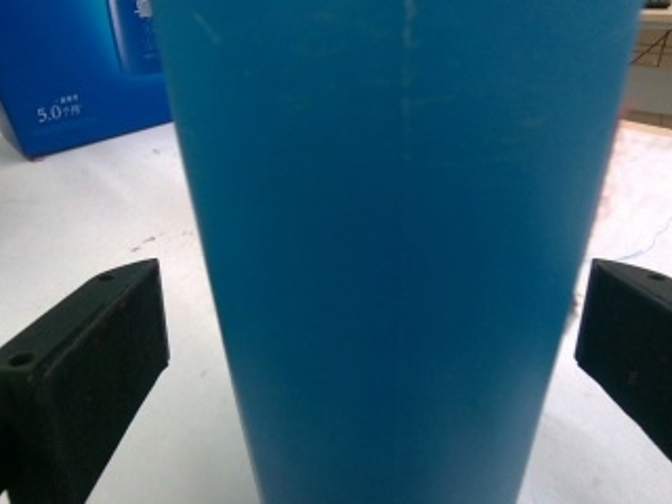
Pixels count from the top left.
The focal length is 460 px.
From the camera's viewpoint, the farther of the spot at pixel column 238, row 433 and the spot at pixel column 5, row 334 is the spot at pixel column 5, row 334.
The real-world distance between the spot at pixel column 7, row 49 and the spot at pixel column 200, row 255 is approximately 23.8 centimetres.
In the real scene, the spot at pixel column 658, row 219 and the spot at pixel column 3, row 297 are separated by 33.5 centimetres, point to point.
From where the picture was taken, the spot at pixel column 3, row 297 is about 21.2 centimetres away.
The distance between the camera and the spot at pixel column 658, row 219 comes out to 24.6 centimetres.
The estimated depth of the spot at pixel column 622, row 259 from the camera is 21.6 centimetres.
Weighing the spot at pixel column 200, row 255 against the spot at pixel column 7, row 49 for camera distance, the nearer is the spot at pixel column 200, row 255.
